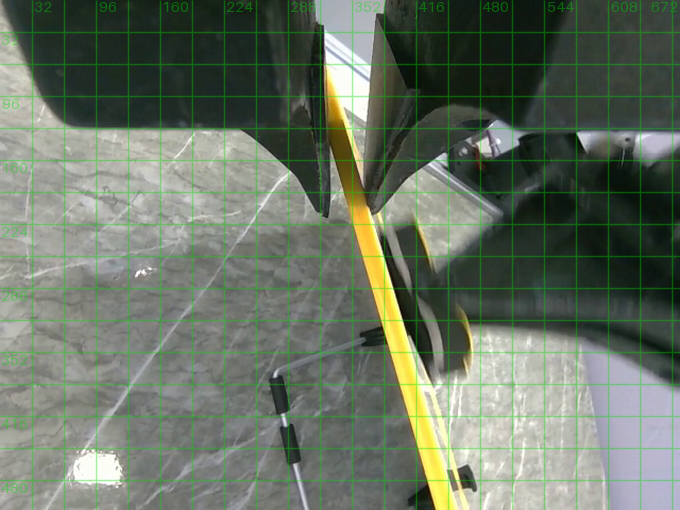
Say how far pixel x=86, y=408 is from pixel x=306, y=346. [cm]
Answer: About 16.0 cm apart.
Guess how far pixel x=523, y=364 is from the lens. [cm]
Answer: About 55.5 cm from the camera.
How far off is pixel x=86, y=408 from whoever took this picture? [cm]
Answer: 23.4 cm.
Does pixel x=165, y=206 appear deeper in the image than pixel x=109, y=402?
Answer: yes
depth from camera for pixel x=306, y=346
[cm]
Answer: Looks like 34.1 cm.
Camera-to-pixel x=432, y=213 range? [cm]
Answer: Its depth is about 52.0 cm.
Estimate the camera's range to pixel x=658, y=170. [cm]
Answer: 18.0 cm.
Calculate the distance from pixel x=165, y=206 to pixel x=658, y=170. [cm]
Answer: Close to 28.7 cm.
